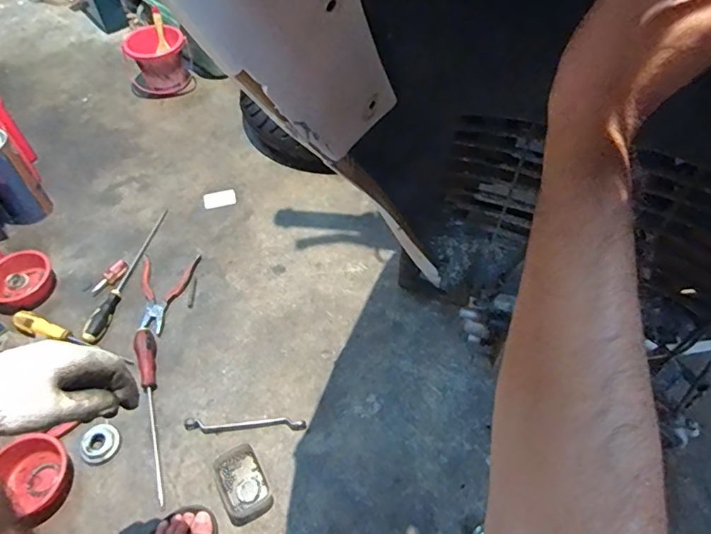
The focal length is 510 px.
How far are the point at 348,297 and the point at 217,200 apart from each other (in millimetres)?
411

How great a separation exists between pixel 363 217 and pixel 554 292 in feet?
2.937

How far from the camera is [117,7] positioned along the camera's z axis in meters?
1.714

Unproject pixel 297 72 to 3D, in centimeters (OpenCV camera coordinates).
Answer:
(-3.7, -12.4, 32.2)

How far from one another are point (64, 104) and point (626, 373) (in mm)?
1632

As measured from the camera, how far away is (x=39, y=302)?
3.330 feet

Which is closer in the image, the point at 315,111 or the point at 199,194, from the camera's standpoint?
the point at 315,111

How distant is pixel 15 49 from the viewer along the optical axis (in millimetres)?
1622

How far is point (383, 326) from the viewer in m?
0.966

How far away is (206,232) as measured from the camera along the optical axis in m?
1.124

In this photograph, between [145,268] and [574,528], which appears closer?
[574,528]

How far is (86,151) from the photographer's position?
1.301 meters

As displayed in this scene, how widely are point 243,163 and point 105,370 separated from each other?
87.4cm

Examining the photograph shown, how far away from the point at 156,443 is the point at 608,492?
2.566ft

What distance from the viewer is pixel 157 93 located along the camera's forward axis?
1.453m

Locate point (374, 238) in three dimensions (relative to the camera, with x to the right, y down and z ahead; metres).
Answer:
(0.041, -0.062, 1.104)

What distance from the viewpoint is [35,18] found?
1.748 metres

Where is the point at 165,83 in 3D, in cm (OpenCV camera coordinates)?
(-53.2, -51.5, 142.1)

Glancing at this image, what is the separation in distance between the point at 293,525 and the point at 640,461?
655 mm

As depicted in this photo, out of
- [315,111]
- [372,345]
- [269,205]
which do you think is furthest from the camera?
[269,205]

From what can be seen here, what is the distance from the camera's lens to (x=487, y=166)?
59.2 cm

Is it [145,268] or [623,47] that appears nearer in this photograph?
[623,47]

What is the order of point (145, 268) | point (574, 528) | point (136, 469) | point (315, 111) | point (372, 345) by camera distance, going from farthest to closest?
point (145, 268), point (372, 345), point (136, 469), point (315, 111), point (574, 528)
